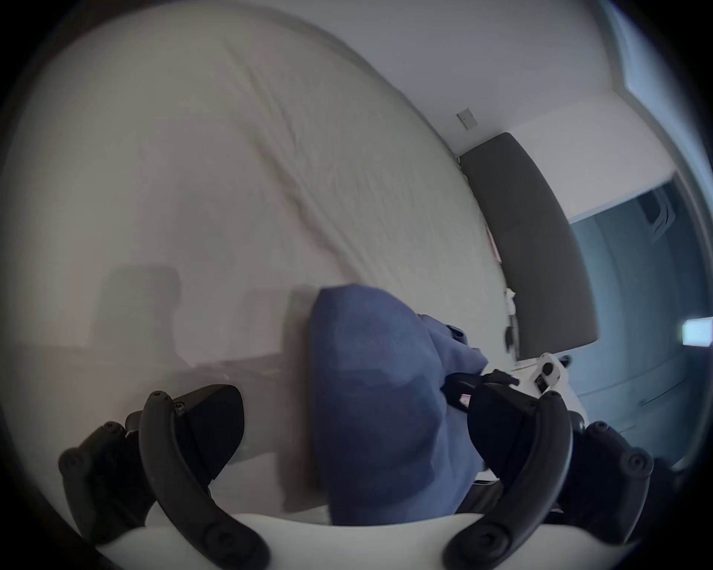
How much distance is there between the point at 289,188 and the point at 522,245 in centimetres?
129.0

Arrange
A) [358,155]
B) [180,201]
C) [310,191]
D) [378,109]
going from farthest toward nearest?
1. [378,109]
2. [358,155]
3. [310,191]
4. [180,201]

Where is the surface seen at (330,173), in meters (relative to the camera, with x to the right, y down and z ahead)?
(-0.023, -0.097, 0.165)

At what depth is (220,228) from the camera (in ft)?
0.30

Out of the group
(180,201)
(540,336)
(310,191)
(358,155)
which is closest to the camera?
(180,201)

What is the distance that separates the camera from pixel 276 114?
139mm

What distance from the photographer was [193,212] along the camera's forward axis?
0.273 feet

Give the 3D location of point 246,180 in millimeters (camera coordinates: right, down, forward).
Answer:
(-68, -65, 109)

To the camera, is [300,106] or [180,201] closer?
[180,201]

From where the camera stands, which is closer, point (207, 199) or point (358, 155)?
point (207, 199)

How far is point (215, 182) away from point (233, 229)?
33 millimetres

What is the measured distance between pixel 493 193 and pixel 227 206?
58.64 inches

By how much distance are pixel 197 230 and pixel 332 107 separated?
0.808 feet

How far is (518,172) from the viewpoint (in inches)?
37.78

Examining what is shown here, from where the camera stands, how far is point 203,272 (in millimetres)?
82

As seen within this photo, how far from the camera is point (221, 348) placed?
0.08 meters

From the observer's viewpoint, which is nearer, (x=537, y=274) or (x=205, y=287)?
(x=205, y=287)

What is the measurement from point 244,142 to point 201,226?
7.4 cm

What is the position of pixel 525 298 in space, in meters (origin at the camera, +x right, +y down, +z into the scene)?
(0.912, 0.066, 0.907)

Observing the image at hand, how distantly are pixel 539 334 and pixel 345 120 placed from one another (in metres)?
1.24

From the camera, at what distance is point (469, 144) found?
3.935ft

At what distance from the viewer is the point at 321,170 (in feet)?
0.52

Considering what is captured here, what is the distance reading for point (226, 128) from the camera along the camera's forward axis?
10.2cm
